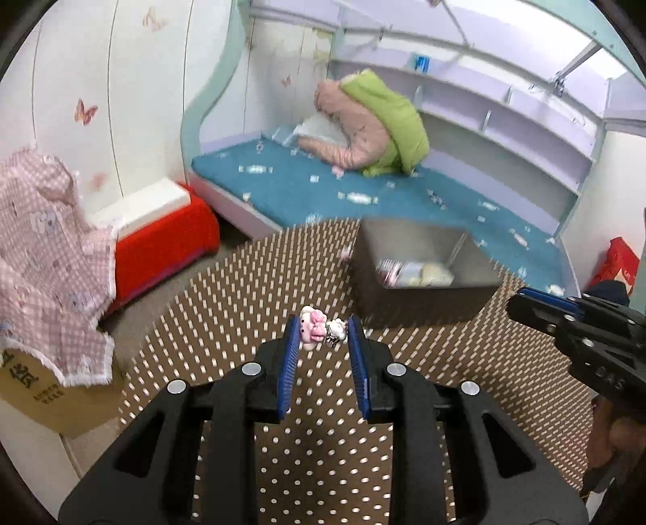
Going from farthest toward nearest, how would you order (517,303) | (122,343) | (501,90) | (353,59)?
(353,59) → (501,90) → (122,343) → (517,303)

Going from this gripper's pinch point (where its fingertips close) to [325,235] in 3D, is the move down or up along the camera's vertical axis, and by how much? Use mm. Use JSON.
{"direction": "up", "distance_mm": 67}

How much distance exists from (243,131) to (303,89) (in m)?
0.55

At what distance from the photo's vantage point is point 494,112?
3.250 ft

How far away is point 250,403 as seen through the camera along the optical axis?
6.5cm

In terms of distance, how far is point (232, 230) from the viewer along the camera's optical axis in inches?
55.19

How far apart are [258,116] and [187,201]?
75.4 cm

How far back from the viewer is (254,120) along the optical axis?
132.7cm

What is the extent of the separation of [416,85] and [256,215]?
51.27 inches

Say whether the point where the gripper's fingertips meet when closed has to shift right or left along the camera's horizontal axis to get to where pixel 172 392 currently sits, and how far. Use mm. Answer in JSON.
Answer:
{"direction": "left", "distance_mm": 48}

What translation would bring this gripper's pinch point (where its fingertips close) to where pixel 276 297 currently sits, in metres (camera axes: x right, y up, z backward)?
(-0.047, -0.003, -0.114)

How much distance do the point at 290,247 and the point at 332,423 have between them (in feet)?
0.67

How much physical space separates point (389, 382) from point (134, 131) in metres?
1.33

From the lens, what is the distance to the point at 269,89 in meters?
1.25

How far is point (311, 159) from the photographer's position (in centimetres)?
126.7

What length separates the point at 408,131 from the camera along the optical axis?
1.10 metres

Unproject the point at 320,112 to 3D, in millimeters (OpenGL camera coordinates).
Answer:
(-16, 846, -1236)

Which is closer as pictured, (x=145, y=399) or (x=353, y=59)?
(x=145, y=399)

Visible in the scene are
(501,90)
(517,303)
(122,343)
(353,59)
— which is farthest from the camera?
(353,59)

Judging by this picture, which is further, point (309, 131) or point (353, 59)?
point (353, 59)

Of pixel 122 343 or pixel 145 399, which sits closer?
pixel 145 399

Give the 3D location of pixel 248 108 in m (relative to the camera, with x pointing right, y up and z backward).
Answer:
(-0.448, 0.911, -1.234)

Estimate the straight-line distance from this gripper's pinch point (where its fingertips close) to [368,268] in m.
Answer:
0.10

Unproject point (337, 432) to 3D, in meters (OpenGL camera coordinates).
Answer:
(0.011, -0.131, -0.155)

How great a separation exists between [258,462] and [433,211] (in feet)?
3.67

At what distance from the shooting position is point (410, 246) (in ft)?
0.92

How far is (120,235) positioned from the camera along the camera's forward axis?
74.8 cm
